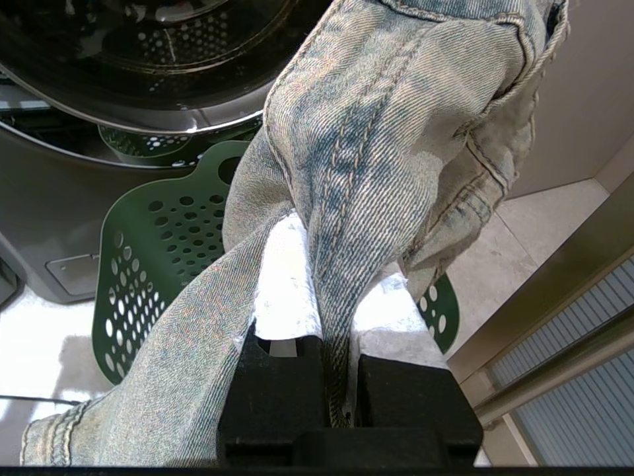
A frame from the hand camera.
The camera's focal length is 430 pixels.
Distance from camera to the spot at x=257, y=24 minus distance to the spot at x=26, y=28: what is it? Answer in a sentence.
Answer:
From the viewpoint, the spot at x=257, y=24 is farther than the spot at x=26, y=28 by approximately 8 cm.
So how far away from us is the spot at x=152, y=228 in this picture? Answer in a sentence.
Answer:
The z-distance from the camera to the spot at x=152, y=228 is 56 cm.
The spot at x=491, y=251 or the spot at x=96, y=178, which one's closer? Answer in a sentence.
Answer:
Between the spot at x=96, y=178 and the spot at x=491, y=251, the one closer to the camera is the spot at x=96, y=178.
